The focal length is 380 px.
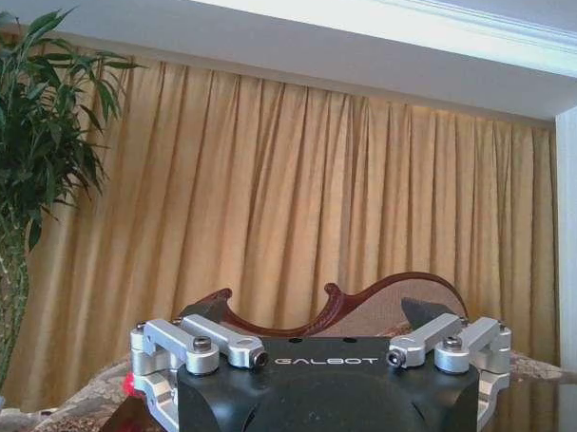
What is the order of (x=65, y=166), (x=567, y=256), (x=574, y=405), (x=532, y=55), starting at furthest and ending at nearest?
(x=567, y=256)
(x=532, y=55)
(x=65, y=166)
(x=574, y=405)

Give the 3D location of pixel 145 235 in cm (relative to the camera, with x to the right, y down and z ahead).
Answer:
(-90.8, 12.9, 239.9)

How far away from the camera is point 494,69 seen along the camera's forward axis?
6.892 ft

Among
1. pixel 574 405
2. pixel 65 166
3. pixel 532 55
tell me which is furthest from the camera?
pixel 532 55

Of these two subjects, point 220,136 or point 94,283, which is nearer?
point 94,283

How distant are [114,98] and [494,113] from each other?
268.7cm

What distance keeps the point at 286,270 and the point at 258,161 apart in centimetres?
76.4

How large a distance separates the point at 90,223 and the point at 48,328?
653 millimetres

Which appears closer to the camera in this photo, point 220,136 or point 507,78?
point 507,78

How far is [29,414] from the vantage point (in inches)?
84.81

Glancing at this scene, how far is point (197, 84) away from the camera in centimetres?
258.8

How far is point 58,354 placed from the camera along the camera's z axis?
2.216 m

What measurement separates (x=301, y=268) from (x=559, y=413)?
1922mm

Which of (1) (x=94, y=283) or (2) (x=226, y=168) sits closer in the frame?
(1) (x=94, y=283)

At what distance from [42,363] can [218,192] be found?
1439 millimetres

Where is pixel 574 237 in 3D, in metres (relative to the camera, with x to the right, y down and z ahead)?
(1.781, 0.137, 2.275)

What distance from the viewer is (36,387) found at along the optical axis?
2.164 m

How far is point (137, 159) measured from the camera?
2.451 meters

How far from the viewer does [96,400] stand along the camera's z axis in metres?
1.034

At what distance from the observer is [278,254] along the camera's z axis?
98.48 inches

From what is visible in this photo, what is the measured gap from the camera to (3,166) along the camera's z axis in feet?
5.255

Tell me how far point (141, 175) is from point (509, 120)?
2.804 m

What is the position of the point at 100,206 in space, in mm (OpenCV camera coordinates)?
(-1186, -59, 2375)
